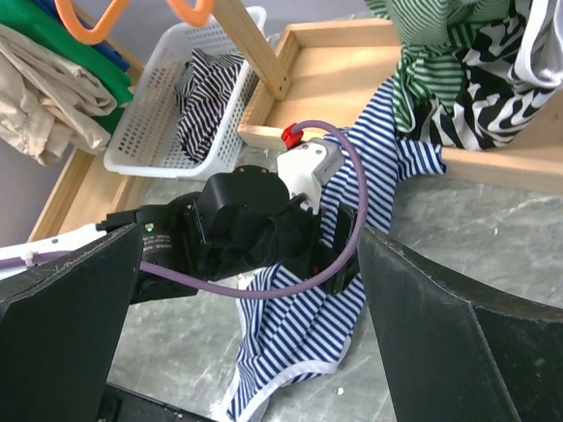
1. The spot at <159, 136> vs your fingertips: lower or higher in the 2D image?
Higher.
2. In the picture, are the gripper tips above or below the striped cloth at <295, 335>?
Above.
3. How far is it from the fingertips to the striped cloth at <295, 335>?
34.7 cm.
